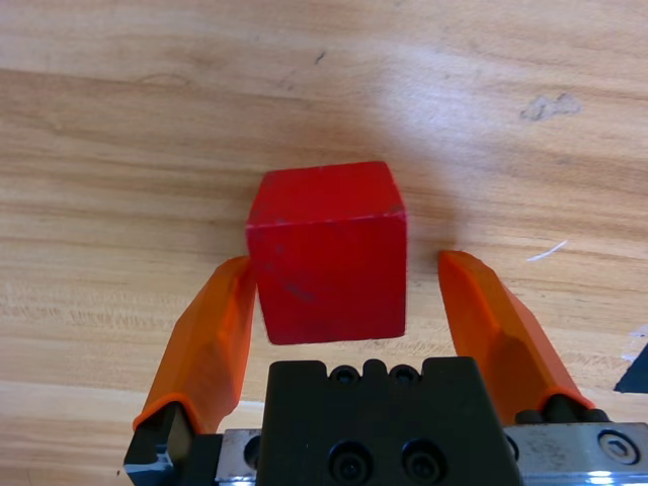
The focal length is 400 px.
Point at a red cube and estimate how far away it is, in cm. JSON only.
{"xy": [327, 228], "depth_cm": 9.7}
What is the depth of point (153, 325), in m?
0.167
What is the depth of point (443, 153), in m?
0.128
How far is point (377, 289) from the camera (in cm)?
10.5
